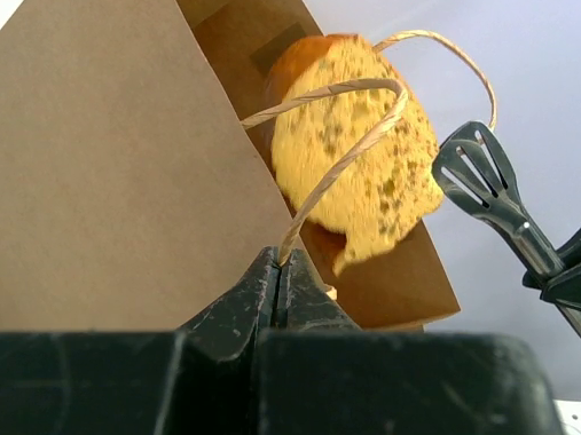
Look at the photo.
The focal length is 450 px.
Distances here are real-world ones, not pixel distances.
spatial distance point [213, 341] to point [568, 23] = 31 inches.
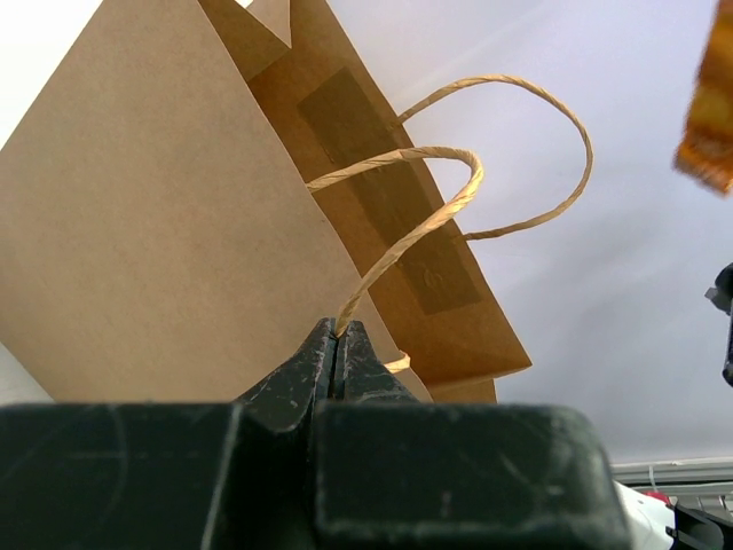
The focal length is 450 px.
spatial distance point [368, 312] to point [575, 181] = 27 inches.
